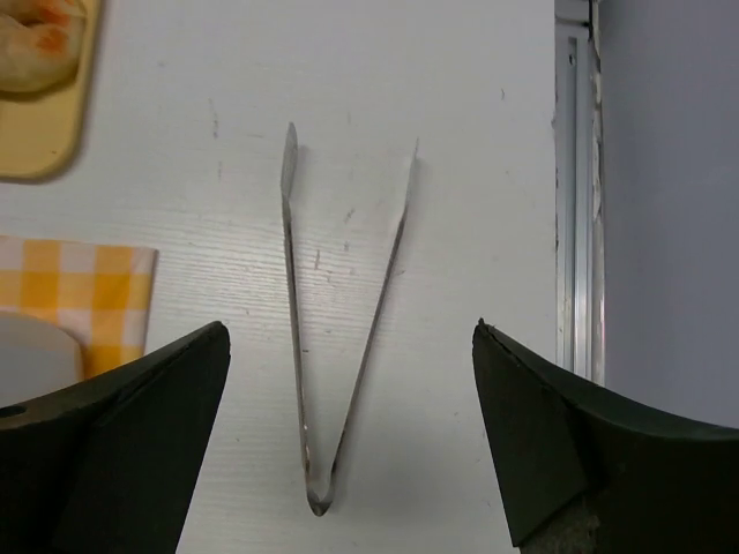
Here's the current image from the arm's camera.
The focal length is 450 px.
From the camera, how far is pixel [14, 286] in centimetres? about 31.9 centimeters
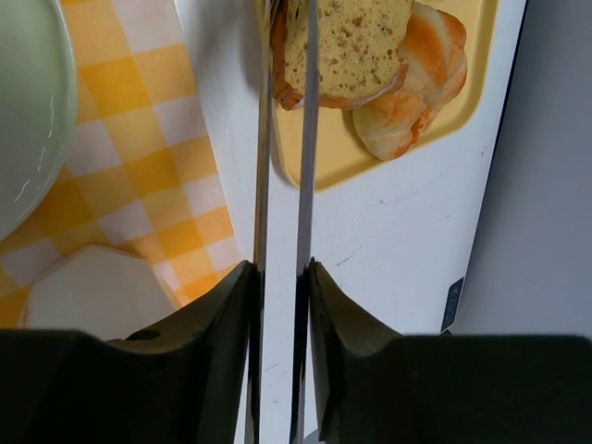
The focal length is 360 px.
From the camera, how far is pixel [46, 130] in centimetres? about 17.2 centimeters
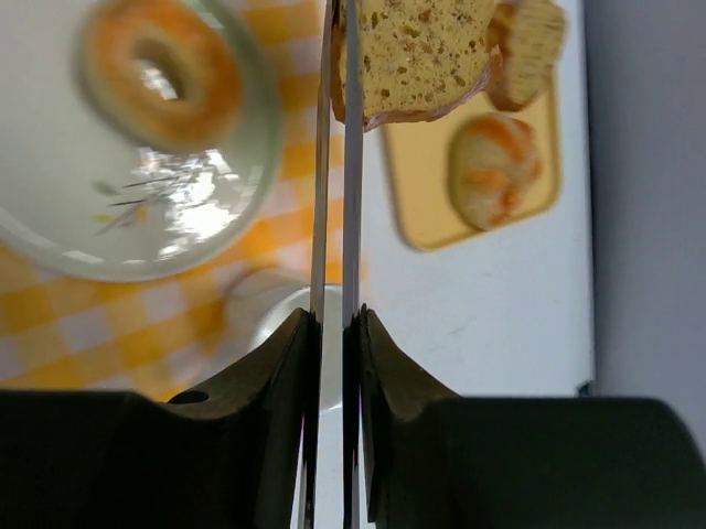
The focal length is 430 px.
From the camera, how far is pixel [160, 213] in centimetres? about 30.1 centimeters
